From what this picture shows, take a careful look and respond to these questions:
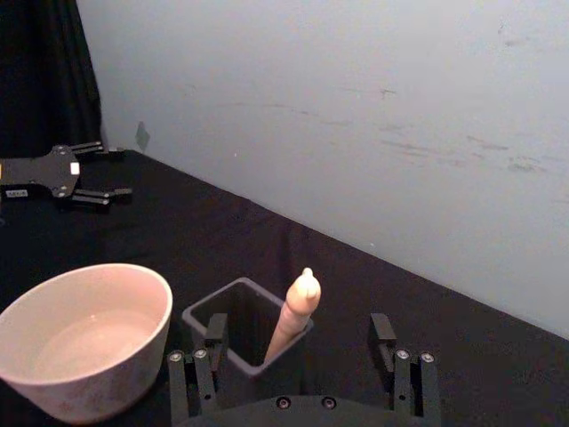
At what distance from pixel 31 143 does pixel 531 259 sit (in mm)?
1073

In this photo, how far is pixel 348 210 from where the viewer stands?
1.648ft

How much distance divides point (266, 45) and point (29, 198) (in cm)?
36.2

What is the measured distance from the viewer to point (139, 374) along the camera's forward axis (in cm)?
25.7

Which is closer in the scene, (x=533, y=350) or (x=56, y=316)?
(x=56, y=316)

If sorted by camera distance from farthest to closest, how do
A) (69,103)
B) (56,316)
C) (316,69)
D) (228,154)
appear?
(69,103), (228,154), (316,69), (56,316)

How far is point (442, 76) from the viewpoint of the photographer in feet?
1.200

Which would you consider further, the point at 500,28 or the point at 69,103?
the point at 69,103

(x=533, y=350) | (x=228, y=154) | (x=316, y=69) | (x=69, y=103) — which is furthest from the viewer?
(x=69, y=103)

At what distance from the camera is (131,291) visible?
0.332 meters

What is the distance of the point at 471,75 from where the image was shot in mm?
347

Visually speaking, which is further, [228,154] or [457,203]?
[228,154]

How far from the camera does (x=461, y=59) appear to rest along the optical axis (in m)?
0.348

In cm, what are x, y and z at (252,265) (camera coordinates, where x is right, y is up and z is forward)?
(-4.0, -6.8, 46.0)

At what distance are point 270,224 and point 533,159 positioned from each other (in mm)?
349

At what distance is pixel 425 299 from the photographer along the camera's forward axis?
0.410 metres

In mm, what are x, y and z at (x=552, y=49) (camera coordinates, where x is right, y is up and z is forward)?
(234, 143, 301)

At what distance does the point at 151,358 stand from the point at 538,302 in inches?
15.38

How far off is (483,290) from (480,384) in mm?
130

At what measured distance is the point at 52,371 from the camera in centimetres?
28.9

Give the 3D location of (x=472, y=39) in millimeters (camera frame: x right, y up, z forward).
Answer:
(185, 169, 337)

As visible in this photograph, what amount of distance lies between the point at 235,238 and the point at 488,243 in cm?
32.7

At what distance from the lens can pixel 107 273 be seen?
330mm
